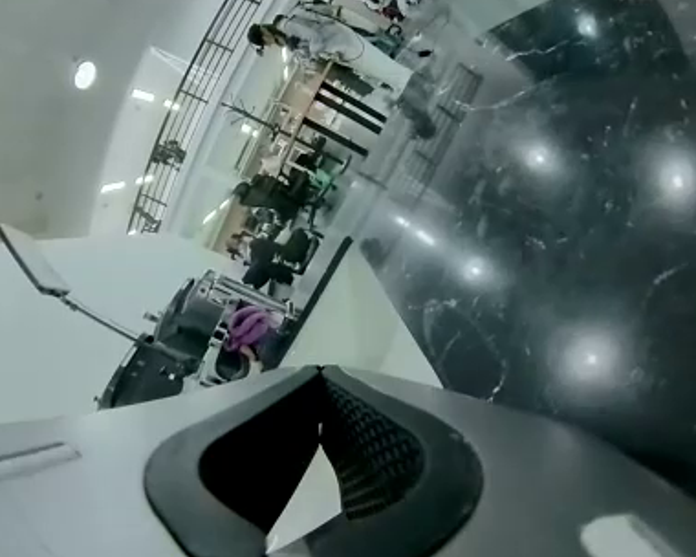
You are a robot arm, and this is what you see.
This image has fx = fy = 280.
Seen from the camera, the spot at pixel column 519, row 349 lies at a depth of 114 millimeters.
From the camera's viewpoint, the farther of the spot at pixel column 561, row 292 and the spot at pixel column 546, row 83 is the spot at pixel column 546, row 83.
The spot at pixel column 464, row 68 sits 236 millimeters from the camera.
The spot at pixel column 413, row 171 sits 278 millimeters from the camera.
The scene depth at the spot at pixel column 356, row 363 is 263 millimeters.
The actual distance between the spot at pixel column 511, row 21 and the spot at pixel column 356, row 363 is close to 351 millimeters.
Looking through the camera, the spot at pixel column 511, row 21 is about 171 millimeters away.
